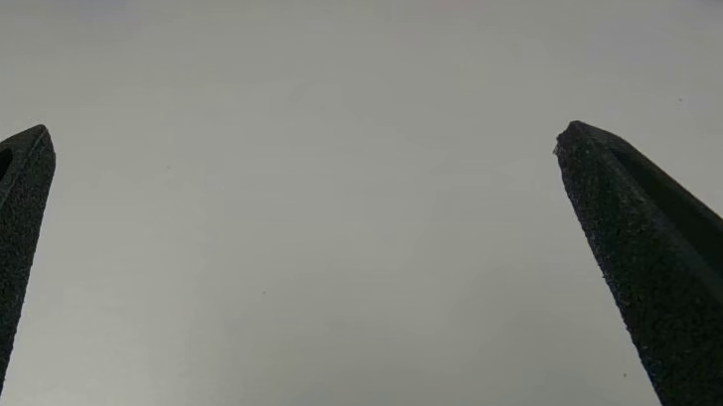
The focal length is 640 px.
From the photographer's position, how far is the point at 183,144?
12.71 inches

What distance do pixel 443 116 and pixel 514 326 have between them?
0.428 ft

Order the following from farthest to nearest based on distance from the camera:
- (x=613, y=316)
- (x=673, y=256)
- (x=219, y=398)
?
1. (x=613, y=316)
2. (x=219, y=398)
3. (x=673, y=256)

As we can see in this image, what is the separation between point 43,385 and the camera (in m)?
0.224

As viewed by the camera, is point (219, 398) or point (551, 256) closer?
point (219, 398)

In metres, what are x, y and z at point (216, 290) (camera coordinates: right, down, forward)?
(-0.059, 0.036, 0.259)

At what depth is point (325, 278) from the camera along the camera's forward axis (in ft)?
0.872

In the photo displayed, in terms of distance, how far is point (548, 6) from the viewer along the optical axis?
17.16 inches

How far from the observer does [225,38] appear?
0.398 m

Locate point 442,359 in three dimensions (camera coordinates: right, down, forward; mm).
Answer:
(28, 56, 243)

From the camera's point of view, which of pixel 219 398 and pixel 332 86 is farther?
pixel 332 86

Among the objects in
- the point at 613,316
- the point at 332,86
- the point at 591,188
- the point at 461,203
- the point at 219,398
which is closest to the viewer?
the point at 591,188

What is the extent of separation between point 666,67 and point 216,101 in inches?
10.09

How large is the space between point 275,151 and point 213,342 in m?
0.114

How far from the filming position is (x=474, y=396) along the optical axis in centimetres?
23.3

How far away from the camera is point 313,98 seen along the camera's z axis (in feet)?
1.165

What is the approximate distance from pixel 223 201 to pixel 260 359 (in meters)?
0.087

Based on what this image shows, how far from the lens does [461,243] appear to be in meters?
0.284

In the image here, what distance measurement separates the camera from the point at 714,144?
0.339 metres

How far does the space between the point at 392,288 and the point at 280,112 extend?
129mm

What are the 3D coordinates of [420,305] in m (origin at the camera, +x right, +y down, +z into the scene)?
(0.022, 0.040, 0.259)

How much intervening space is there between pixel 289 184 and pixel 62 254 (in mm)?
109

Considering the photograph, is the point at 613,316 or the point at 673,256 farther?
the point at 613,316
